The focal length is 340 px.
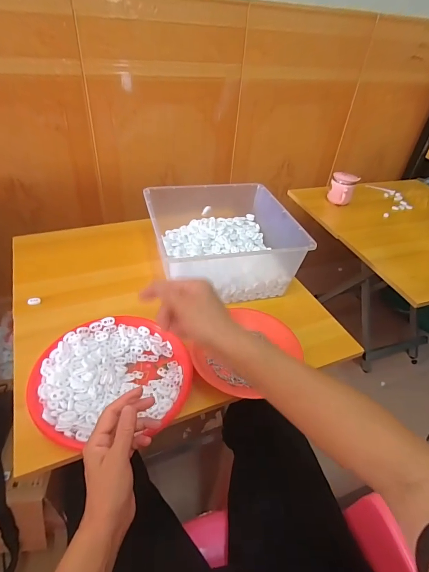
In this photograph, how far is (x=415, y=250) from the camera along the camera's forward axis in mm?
1246

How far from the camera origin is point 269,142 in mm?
1144

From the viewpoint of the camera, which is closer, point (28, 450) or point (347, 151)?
point (28, 450)

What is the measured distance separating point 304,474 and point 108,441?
34.6 cm

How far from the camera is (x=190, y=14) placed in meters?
0.820

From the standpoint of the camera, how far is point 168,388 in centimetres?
53.2

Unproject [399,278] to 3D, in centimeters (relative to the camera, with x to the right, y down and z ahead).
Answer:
(72.2, -3.1, 131.0)

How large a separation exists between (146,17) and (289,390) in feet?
2.950

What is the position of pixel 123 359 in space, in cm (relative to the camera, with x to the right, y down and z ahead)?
(-15.3, 12.3, 56.6)

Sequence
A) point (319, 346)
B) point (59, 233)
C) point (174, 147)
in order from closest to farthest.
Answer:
point (319, 346) → point (59, 233) → point (174, 147)

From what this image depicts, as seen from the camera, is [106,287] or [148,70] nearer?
[106,287]

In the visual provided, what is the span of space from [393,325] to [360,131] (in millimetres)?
713

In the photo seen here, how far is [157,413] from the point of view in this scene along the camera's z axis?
0.497 m

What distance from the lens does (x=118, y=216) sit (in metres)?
1.103

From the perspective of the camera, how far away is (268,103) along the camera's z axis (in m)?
1.045

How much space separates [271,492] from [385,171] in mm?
1299

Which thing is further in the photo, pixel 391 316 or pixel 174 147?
pixel 391 316

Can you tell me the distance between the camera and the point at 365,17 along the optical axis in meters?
0.979

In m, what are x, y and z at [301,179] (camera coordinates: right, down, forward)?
(0.331, -0.404, 1.276)

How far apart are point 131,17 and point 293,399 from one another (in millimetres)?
904

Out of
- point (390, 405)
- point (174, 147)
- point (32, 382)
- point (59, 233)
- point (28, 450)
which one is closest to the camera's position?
point (28, 450)

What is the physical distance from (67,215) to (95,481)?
0.872 m

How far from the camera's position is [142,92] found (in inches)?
34.31
